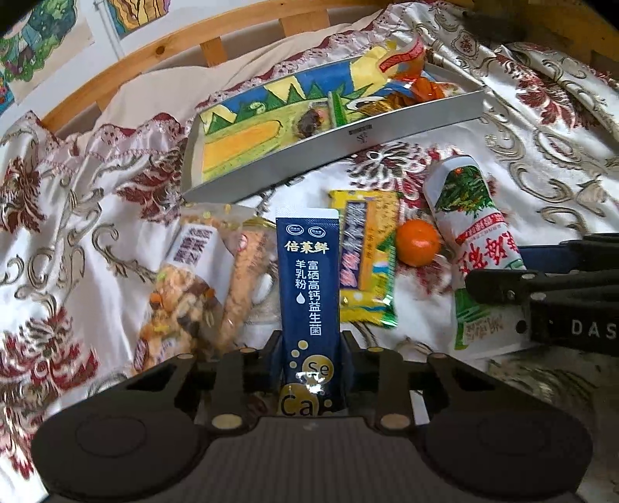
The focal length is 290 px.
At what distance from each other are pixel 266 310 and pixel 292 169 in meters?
0.145

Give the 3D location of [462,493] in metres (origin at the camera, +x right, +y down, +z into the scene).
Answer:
(0.027, 0.041, 0.035)

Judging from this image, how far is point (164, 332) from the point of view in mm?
138

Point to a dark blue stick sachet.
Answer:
(307, 286)

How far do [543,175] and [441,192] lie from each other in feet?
0.460

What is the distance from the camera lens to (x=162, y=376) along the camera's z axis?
78 millimetres

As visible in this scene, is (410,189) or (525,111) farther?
(525,111)

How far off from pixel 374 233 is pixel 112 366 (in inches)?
8.54

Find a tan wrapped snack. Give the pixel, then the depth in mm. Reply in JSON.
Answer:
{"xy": [247, 278], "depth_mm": 187}

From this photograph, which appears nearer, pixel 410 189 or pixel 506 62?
pixel 410 189

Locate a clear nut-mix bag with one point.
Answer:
(182,286)

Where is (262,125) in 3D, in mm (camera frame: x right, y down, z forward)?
(-69, -199, 361)

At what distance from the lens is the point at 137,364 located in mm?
130

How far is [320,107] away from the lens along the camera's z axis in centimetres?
34.2

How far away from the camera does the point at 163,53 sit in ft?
1.359

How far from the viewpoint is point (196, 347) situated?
0.463 ft

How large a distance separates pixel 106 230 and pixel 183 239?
142 millimetres

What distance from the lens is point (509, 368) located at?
0.391 feet

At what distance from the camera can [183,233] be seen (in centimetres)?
17.0

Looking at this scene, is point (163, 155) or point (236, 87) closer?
point (163, 155)
